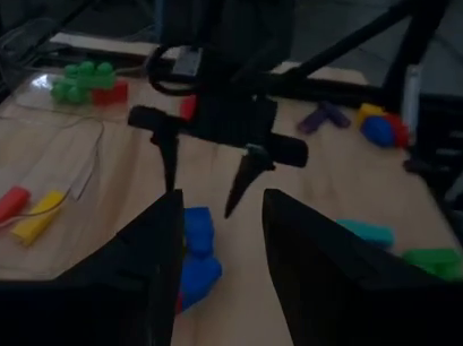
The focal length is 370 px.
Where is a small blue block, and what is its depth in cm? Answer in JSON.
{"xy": [376, 234], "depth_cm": 46.4}
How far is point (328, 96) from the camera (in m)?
0.744
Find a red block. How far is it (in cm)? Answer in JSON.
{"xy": [104, 97], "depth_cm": 65.9}
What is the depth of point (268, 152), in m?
0.364
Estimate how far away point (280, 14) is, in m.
0.282
